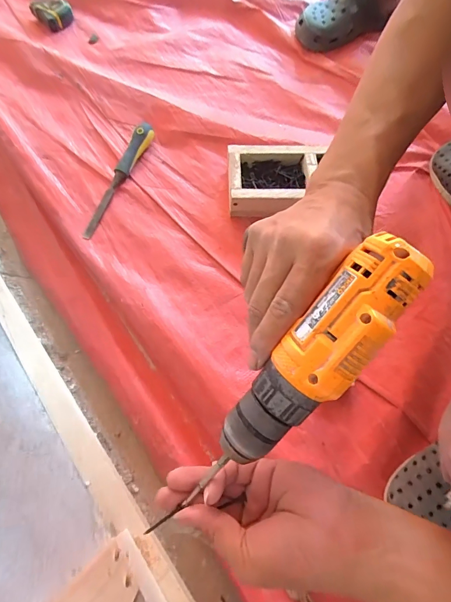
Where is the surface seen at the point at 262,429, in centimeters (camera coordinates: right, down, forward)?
(2.6, 9.0, 24.0)

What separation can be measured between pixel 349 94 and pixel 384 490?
27.76 inches

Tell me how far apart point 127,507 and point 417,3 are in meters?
0.59

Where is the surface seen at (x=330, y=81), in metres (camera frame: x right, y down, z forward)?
(0.216, -0.452, 0.710)

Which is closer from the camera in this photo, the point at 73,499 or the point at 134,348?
the point at 73,499

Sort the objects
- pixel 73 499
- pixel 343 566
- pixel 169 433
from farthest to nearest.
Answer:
pixel 169 433
pixel 73 499
pixel 343 566

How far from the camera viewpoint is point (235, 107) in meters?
0.68

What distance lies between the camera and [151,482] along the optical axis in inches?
19.71

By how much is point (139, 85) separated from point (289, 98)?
11.94 inches

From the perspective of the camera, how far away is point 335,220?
0.25 m

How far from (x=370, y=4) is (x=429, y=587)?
3.082 ft

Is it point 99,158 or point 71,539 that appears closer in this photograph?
point 71,539

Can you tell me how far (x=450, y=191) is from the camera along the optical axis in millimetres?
592

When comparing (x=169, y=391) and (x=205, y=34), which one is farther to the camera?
(x=205, y=34)

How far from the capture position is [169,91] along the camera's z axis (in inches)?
27.20

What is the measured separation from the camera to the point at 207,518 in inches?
10.59

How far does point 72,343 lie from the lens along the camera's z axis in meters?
0.57

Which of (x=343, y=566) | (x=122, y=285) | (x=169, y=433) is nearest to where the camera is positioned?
(x=343, y=566)

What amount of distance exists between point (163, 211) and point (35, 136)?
0.921 feet

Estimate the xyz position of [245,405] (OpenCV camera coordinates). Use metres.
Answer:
(0.015, 0.076, 0.250)

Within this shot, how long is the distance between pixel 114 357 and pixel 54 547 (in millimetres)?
256

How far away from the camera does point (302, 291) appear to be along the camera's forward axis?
239mm

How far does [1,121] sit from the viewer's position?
612 mm
